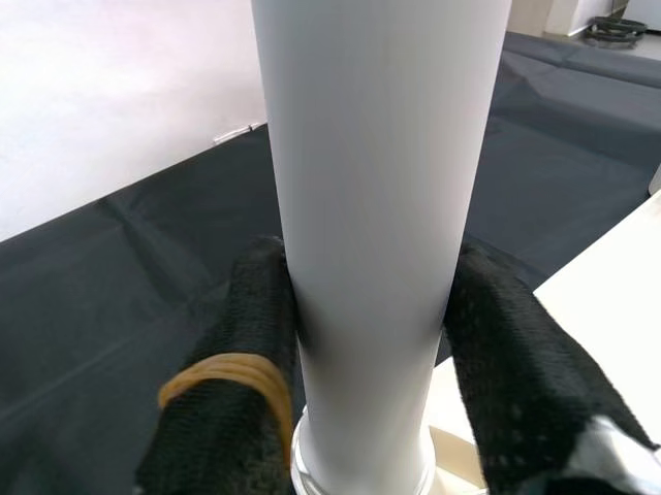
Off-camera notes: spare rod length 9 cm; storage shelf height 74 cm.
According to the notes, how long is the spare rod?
9 cm
Camera distance of the tube at (378,205), in cm?
Looks like 6.2 cm.
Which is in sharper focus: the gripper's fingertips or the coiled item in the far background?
The coiled item
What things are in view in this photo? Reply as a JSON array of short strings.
["white cylinder", "two dark gripper fingers", "tan rubber band", "black sheet", "white flat surface", "dark coiled item"]
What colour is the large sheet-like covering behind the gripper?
Black
